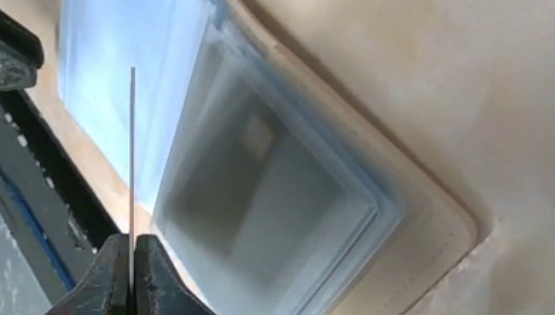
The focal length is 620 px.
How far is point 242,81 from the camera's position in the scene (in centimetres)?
15.1

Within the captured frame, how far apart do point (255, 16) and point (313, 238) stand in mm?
54

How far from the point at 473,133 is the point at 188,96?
79mm

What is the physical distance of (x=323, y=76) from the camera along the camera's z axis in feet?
0.461

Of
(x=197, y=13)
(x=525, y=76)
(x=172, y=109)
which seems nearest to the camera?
(x=525, y=76)

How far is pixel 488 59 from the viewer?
0.366 ft

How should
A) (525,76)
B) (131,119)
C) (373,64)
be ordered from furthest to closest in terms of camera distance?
(131,119) > (373,64) > (525,76)

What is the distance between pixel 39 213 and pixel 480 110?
0.995ft

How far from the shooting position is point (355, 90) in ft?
0.445

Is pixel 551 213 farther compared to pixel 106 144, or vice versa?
pixel 106 144

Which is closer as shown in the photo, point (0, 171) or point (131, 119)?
point (131, 119)

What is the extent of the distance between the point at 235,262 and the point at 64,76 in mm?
104

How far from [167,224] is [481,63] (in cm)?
12.5

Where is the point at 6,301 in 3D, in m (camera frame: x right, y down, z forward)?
(-0.246, 0.132, 0.524)

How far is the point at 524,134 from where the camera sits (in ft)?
0.367

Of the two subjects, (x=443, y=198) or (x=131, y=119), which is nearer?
(x=443, y=198)

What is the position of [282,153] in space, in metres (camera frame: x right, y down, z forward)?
(0.000, -0.001, 0.149)

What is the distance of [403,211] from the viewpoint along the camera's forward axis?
0.130m

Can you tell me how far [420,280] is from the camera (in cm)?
13.9

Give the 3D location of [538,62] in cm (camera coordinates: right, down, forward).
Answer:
(4.0, -1.5, 10.6)

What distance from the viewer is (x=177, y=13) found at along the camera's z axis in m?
0.161

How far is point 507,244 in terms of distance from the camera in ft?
0.400

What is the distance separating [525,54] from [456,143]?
22 millimetres
